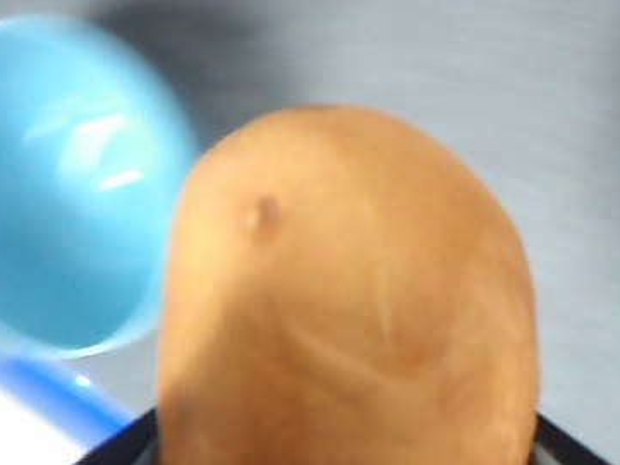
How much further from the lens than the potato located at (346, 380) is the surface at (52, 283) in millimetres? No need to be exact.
About 228 millimetres.
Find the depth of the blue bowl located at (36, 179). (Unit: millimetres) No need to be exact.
About 329 millimetres.
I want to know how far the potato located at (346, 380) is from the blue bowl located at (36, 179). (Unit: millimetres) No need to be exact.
About 266 millimetres.
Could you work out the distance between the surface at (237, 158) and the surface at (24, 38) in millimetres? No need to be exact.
About 201 millimetres.
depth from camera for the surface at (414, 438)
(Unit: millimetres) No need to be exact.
About 94 millimetres.
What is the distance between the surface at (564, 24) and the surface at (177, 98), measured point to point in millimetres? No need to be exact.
About 149 millimetres.
